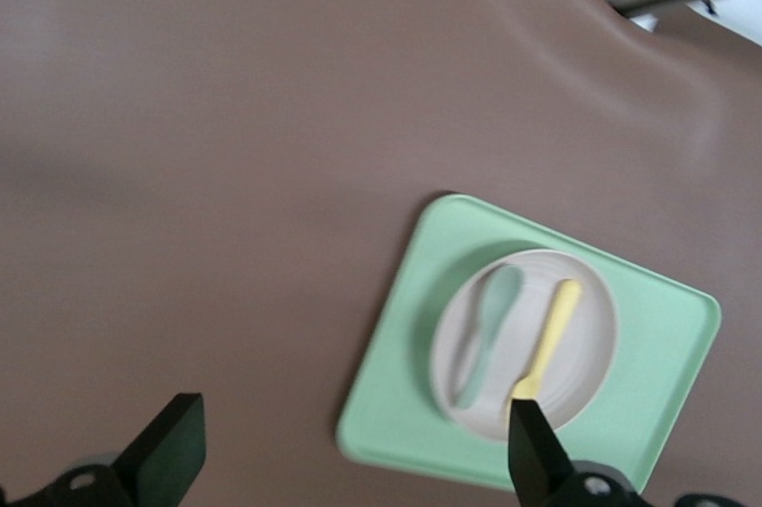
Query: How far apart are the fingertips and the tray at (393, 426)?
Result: 13.7in
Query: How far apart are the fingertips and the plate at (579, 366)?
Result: 16.6in
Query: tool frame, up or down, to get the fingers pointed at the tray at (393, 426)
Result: down
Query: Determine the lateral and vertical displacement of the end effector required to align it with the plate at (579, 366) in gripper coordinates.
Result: 8.0in right, then 4.2in down
